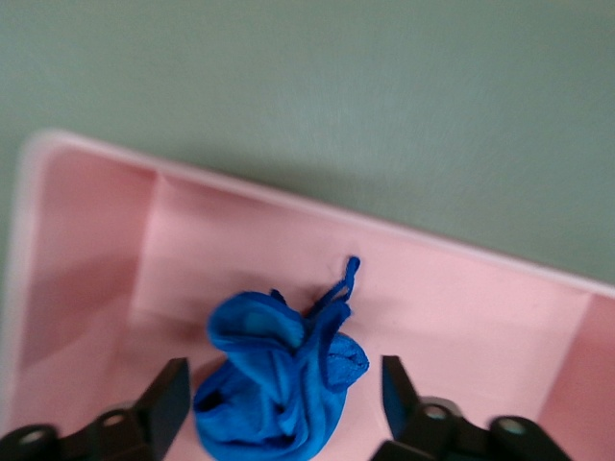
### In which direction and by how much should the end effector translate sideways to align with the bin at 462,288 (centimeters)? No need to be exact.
right by 11cm

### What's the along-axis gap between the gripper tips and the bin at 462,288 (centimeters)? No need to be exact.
8cm

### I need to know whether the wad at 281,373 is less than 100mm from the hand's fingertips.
yes

